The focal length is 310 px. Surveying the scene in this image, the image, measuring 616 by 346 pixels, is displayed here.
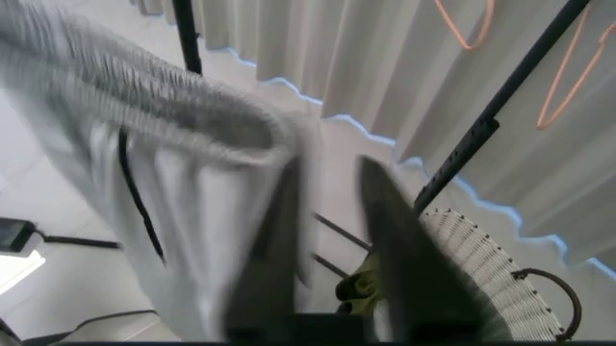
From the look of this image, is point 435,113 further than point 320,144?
No

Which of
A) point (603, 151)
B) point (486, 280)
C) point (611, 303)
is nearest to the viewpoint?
point (486, 280)

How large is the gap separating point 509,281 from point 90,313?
1132mm

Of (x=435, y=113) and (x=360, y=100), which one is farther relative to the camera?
(x=360, y=100)

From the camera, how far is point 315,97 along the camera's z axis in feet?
5.206

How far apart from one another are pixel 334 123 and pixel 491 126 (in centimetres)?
104.3

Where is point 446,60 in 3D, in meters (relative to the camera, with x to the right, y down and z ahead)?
(0.489, -0.392, 1.075)

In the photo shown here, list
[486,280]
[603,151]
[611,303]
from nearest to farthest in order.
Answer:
[486,280] < [603,151] < [611,303]

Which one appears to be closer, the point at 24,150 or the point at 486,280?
the point at 486,280

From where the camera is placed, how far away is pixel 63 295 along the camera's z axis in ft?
3.036

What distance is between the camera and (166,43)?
1731 mm

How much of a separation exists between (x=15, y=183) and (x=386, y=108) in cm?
146.5

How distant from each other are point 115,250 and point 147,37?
1.267 m

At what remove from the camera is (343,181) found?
1341 mm

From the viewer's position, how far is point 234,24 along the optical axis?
1606 mm

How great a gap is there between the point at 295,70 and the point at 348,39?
1.310 feet

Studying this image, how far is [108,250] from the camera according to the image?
1028 millimetres

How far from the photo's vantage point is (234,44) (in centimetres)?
172.1

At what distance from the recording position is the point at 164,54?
65.64 inches

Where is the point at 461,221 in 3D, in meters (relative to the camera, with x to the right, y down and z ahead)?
(0.387, 0.121, 0.766)

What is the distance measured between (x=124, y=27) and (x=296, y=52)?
3.486 feet

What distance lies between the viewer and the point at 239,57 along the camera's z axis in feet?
5.685

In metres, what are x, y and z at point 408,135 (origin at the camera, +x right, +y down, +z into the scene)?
(0.442, -0.162, 1.333)
